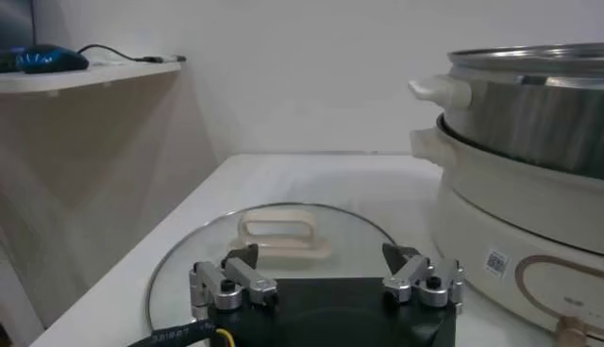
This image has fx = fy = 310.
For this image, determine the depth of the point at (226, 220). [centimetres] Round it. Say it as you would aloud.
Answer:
Forty-five centimetres
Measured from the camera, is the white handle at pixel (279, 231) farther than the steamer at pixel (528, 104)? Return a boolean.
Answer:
True
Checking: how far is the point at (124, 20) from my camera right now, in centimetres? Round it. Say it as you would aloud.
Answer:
Sixty-four centimetres
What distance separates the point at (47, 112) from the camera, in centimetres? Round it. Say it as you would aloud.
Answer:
Seventy-four centimetres
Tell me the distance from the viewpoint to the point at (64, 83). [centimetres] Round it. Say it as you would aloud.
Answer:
Forty centimetres
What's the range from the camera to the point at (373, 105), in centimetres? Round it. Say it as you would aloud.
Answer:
Sixty-five centimetres
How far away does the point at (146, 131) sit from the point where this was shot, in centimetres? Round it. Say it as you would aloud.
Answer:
Seventy-three centimetres
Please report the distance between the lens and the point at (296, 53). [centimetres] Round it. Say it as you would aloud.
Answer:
Sixty-two centimetres
